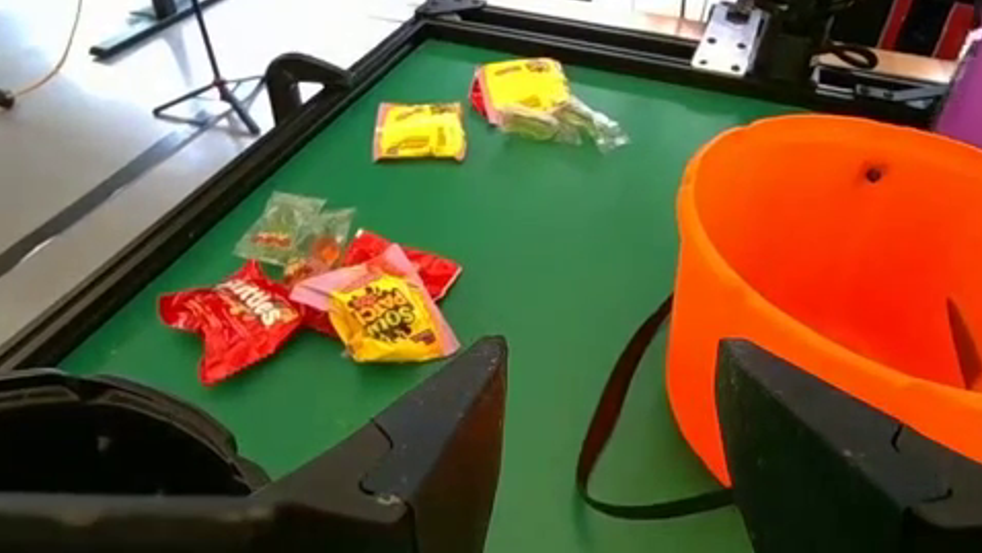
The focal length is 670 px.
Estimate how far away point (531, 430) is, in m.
0.347
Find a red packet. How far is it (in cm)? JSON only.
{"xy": [245, 319], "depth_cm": 37.5}
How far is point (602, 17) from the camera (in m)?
0.733
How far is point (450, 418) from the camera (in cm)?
7.5
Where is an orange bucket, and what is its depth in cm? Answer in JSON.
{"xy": [888, 257], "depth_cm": 35.6}
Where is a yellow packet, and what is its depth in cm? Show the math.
Position in the image: (420, 128)
Edge pixels: (374, 131), (465, 131)
Apparent span = 465 - 374 = 91 px
True span ≈ 7.4 cm
Distance = focal length * true span / apparent span = 670 * 7.4 / 91 = 54.5 cm
